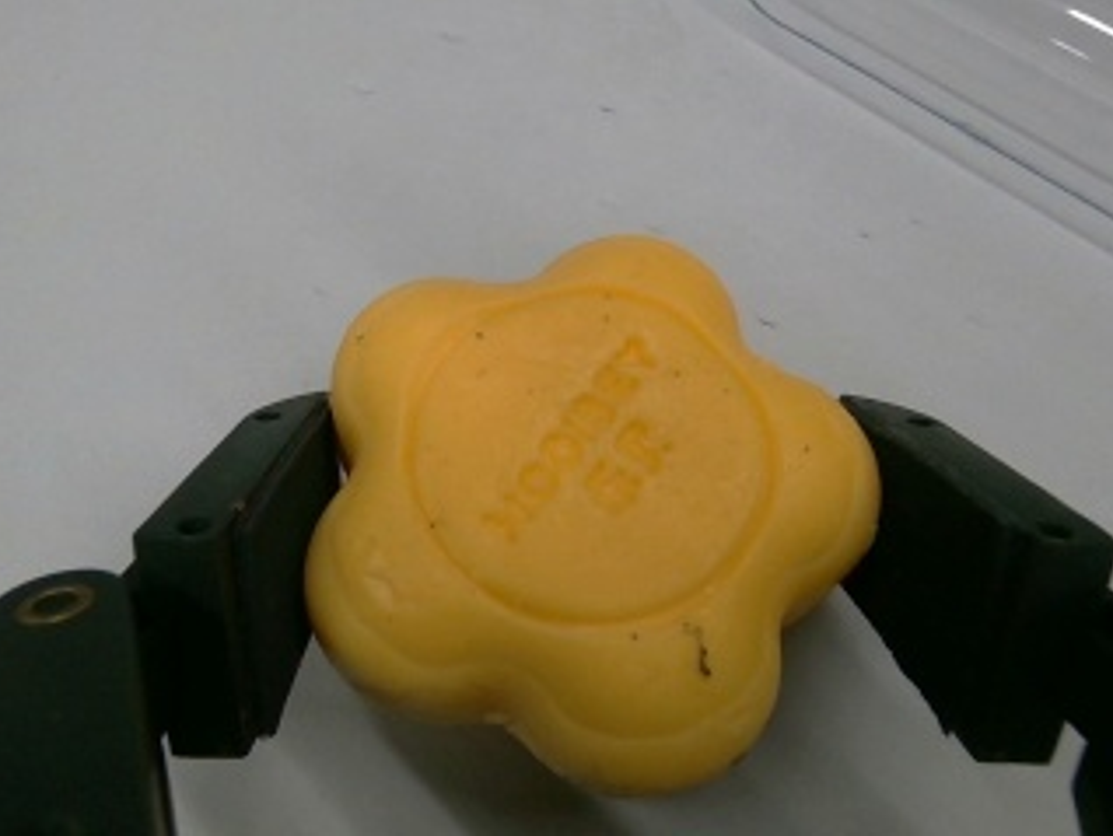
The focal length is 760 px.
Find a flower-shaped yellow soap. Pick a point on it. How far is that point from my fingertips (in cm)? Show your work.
Where the fingertips would meet: pixel (576, 474), depth: about 11.2 cm
Flower-shaped yellow soap: pixel (603, 508), depth: about 7.1 cm
Ahead = object depth - fingertip depth = 7.1 - 11.2 = -4.1 cm
Right of the fingertips: about -0.1 cm
Down from the fingertips: about 0.0 cm
Total distance = sqrt(ahead^2 + right^2 + down^2) = sqrt((-4.1)^2 + (-0.1)^2 + 0.0^2) = 4.1 cm
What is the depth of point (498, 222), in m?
0.13
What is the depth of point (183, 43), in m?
0.15
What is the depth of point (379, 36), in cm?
15.4
